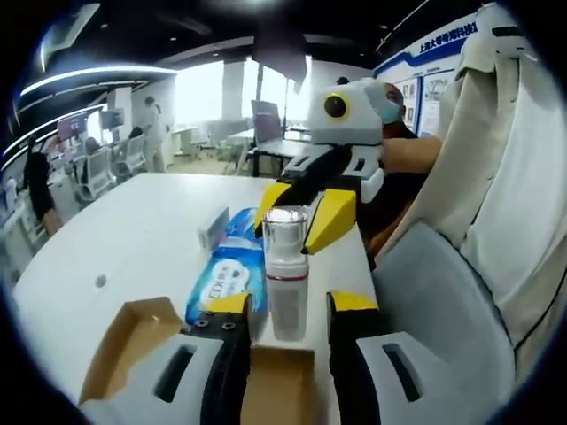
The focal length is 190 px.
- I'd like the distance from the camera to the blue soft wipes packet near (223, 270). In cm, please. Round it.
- around 30 cm
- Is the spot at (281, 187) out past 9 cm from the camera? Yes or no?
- yes
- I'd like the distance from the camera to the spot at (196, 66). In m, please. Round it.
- around 3.57 m
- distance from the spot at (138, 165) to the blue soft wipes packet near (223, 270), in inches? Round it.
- around 126 in
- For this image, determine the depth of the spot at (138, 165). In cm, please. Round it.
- around 227 cm
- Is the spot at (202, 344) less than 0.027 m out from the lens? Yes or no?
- no
